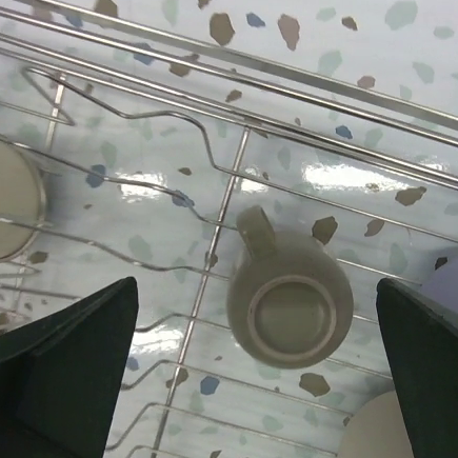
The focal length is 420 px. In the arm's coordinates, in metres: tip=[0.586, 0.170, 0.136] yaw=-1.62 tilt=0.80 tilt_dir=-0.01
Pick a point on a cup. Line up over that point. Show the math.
Cup: at (290, 305)
Spot straight below the gripper: (260, 272)
Offset right in the image ≈ 0.013 m
Offset up in the image ≈ -0.014 m
Image right, in the arm's axes = (cos(yaw), sin(yaw)) = (cos(-1.62), sin(-1.62)) = (-0.049, -0.999)
Image up, in the arm's axes = (-sin(yaw), cos(yaw)) = (0.999, -0.049)
Move = offset right × image right + offset up × image up = 0.013 × (-0.049, -0.999) + (-0.014) × (0.999, -0.049) = (-0.015, -0.012) m
Goal = tip + move = (0.586, 0.170) + (-0.015, -0.012) = (0.571, 0.158) m
Distance to move = √((-0.015)² + (-0.012)²) = 0.019 m
Lined up already (within 0.02 m)? 0.019 < 0.02, so yes
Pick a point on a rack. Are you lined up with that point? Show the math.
Rack: at (39, 64)
Spot straight below the gripper: (260, 272)
Offset right in the image ≈ -0.141 m
Offset up in the image ≈ 0.118 m
Image right, in the arm's axes = (cos(yaw), sin(yaw)) = (cos(-1.62), sin(-1.62)) = (-0.049, -0.999)
Image up, in the arm's axes = (-sin(yaw), cos(yaw)) = (0.999, -0.049)
Move = offset right × image right + offset up × image up = -0.141 × (-0.049, -0.999) + 0.118 × (0.999, -0.049) = (0.125, 0.135) m
Goal = tip + move = (0.586, 0.170) + (0.125, 0.135) = (0.711, 0.305) m
Distance to move = √(0.125² + 0.135²) = 0.184 m
Lined up (within 0.02 m)? 0.184 ≥ 0.02, so no
